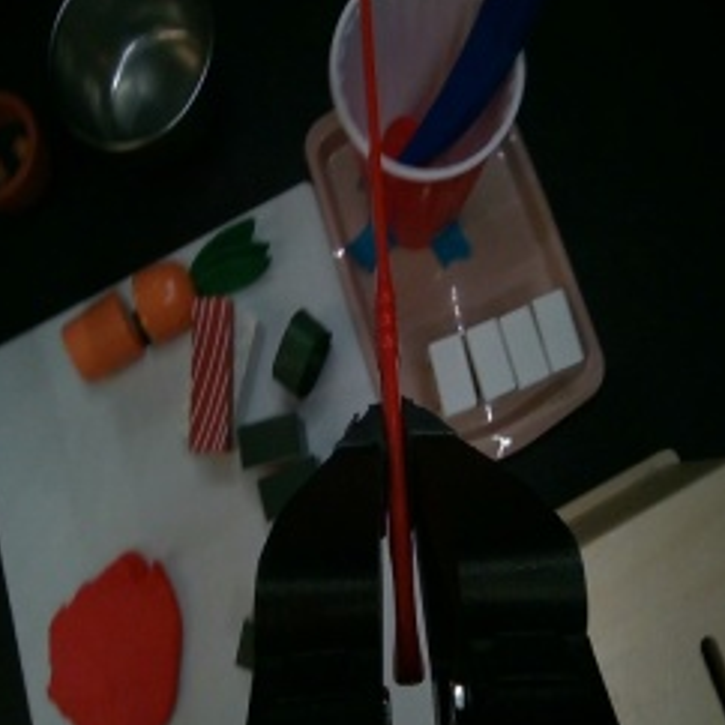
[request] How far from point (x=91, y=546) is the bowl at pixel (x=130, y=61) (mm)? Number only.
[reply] 265
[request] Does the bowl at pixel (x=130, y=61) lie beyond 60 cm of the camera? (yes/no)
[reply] no
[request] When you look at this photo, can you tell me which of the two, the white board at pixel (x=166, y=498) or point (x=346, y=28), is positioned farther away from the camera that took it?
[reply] white board at pixel (x=166, y=498)
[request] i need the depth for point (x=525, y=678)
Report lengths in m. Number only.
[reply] 0.067
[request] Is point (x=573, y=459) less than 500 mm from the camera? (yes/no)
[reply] yes
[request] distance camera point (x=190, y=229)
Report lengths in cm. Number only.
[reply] 34.2
